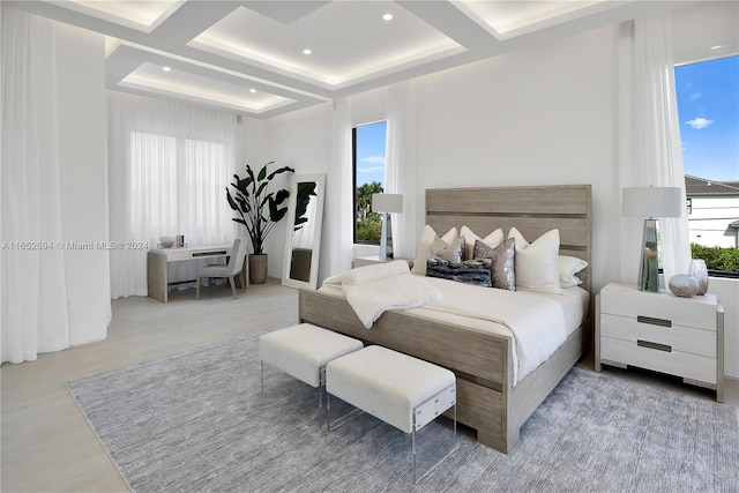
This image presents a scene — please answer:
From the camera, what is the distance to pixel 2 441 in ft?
7.01

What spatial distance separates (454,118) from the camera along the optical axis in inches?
175

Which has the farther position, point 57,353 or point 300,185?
point 300,185

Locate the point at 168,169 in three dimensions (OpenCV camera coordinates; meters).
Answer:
(-3.04, -1.17, 5.91)

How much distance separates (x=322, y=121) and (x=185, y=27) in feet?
9.46

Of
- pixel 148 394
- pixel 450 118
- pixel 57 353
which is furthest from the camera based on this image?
pixel 450 118

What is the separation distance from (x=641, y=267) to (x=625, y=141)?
3.55 ft

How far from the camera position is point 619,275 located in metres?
3.39

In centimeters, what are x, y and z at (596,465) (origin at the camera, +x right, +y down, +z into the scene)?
(113, 110, 196)

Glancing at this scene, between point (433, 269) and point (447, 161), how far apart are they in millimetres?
1532

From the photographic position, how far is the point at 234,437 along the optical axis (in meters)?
2.20

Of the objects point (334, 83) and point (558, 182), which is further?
point (334, 83)

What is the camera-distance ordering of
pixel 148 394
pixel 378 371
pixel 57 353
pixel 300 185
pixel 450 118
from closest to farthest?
pixel 378 371, pixel 148 394, pixel 57 353, pixel 450 118, pixel 300 185

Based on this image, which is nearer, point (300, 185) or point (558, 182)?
point (558, 182)

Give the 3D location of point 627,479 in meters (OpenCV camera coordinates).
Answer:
(1.22, 1.11, 1.86)

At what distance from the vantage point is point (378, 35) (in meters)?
3.82

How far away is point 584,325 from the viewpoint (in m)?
3.30

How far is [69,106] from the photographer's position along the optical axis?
3.50 m

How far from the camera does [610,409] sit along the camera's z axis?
2510mm

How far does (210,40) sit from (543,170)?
11.6 feet

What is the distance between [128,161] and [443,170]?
4372mm

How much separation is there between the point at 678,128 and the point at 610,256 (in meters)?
1.13

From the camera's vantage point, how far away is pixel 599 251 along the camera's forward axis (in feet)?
11.5
